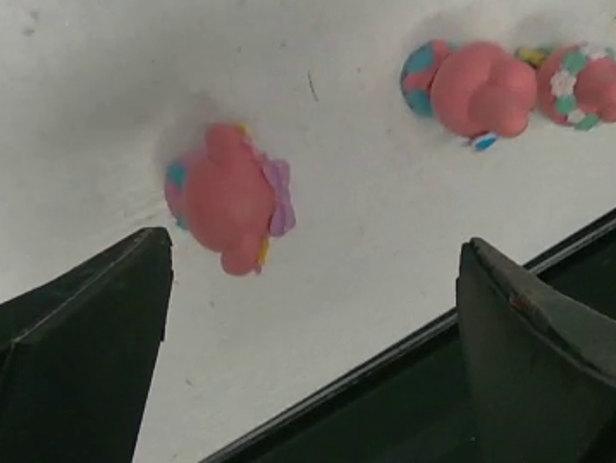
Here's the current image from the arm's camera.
estimated depth of the point at column 150, row 0: 11 in
camera range to the point at column 202, row 90: 11 in
farther from viewpoint the point at column 250, row 329 vs the point at column 494, row 61: the point at column 250, row 329
the point at column 250, row 329 distance from the point at column 202, row 90: 5 in
the point at column 246, row 462 camera range: 14 in
range to the point at column 582, row 205: 15 in
